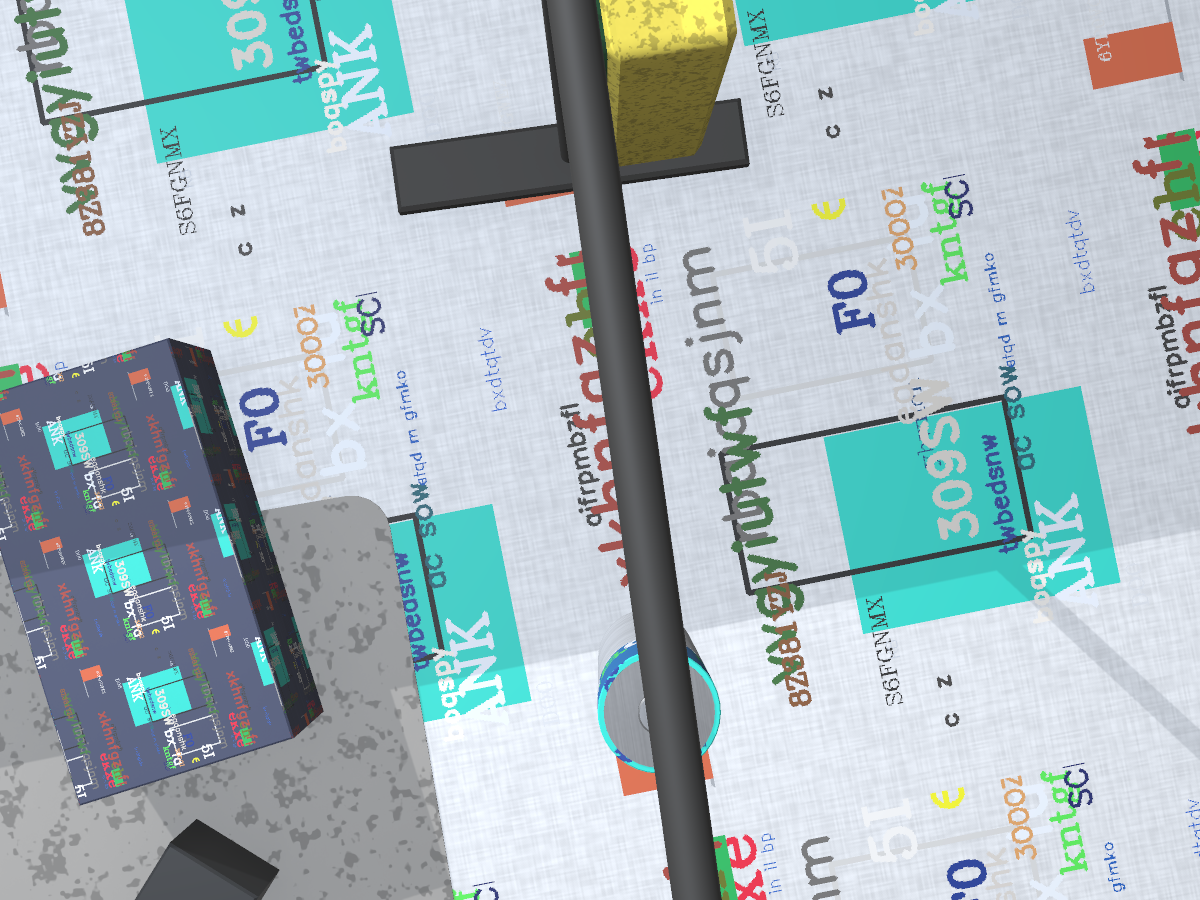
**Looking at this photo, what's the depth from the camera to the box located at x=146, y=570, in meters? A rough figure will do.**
Approx. 0.61 m.

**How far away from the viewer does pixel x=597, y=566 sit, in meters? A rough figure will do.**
Approx. 0.68 m.

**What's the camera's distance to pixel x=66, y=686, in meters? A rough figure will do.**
Approx. 0.61 m.

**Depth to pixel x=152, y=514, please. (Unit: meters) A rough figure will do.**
Approx. 0.61 m.

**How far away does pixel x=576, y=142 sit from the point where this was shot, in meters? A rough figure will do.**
Approx. 0.24 m.

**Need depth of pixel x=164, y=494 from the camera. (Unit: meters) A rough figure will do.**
Approx. 0.61 m.

